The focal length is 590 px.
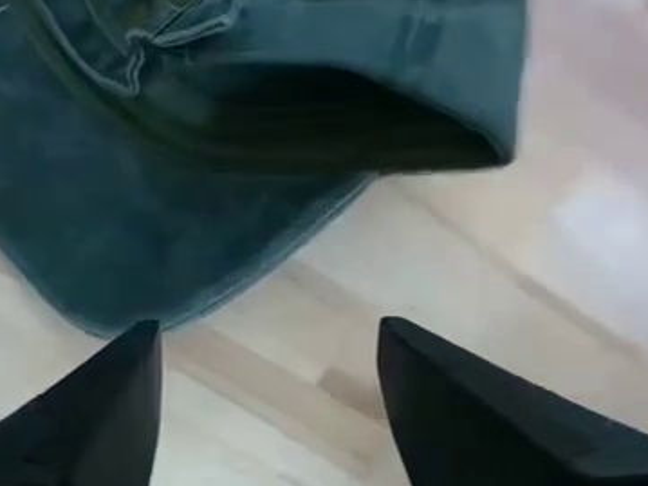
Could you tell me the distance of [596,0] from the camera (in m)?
0.223

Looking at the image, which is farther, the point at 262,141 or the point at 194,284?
the point at 194,284

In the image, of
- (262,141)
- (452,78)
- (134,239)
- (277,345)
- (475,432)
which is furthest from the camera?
(277,345)

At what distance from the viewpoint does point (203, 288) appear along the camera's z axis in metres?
0.225

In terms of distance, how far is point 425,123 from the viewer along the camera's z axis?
17.5 centimetres

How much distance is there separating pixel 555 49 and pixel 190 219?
14.6cm

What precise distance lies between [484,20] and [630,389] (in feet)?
0.590

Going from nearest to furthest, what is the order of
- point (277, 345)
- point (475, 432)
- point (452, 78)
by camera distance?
point (475, 432) < point (452, 78) < point (277, 345)

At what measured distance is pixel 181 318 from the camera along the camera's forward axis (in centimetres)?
23.1

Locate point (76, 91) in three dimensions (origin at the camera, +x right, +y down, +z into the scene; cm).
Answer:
(-8.7, -5.3, 19.6)

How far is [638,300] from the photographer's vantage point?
0.847 feet

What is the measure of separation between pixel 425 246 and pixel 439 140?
0.263 ft

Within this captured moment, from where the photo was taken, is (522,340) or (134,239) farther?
(522,340)

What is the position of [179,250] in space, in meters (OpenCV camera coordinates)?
(-0.057, 0.003, 0.225)

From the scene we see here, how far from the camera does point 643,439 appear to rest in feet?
0.228

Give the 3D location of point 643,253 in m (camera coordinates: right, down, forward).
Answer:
(0.123, 0.004, 0.252)

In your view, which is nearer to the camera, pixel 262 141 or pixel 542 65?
pixel 262 141

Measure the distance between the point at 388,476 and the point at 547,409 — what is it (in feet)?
0.722

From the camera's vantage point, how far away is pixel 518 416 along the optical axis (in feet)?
0.241

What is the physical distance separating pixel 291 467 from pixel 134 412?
0.684ft

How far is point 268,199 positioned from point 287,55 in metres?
0.067

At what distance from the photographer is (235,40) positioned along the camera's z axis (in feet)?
0.536

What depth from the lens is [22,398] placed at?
0.249m
